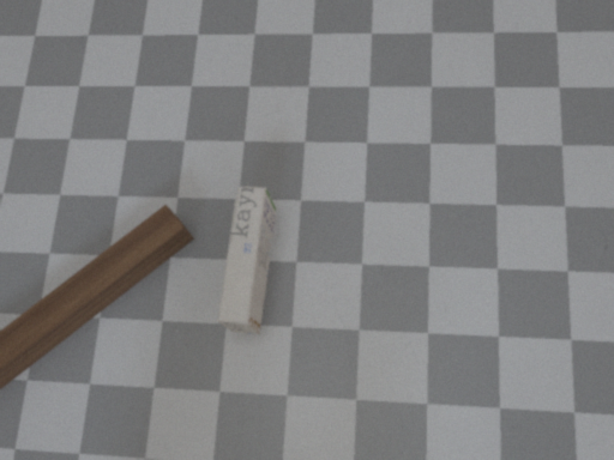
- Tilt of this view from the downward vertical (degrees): 18°
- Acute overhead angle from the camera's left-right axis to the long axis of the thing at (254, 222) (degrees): 84°
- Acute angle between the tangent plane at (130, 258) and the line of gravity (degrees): 89°
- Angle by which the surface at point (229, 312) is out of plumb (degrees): 90°
